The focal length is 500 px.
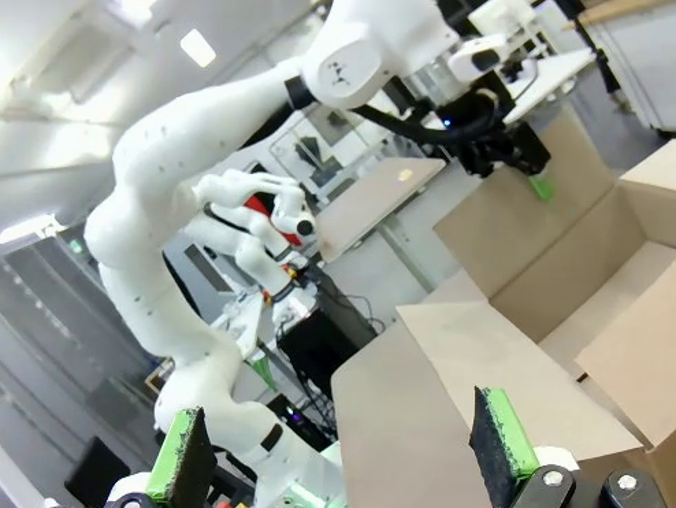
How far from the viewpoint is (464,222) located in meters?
0.61

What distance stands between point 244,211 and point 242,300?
550 millimetres

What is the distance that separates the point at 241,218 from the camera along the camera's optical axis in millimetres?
2096

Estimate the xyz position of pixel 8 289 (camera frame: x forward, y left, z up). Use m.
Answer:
(3.410, 2.642, -0.240)

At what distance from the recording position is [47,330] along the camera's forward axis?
11.555 feet

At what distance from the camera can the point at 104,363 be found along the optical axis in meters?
3.95

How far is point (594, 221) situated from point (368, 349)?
541 millimetres

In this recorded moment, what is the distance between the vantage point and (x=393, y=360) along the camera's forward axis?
90.0 cm

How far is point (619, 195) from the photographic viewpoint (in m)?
0.60

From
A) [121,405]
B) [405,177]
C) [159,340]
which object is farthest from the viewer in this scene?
[121,405]

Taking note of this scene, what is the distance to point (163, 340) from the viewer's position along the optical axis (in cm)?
78.9

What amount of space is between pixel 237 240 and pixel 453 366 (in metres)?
1.72

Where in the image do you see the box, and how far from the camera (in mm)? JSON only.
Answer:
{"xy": [647, 311], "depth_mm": 371}

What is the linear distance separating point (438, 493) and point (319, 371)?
151.1 cm

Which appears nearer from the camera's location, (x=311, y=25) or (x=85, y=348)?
(x=85, y=348)

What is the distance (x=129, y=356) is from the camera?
435.7 centimetres

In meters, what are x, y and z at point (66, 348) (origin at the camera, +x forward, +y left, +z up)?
(3.620, 2.221, -0.742)

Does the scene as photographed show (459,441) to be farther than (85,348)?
No
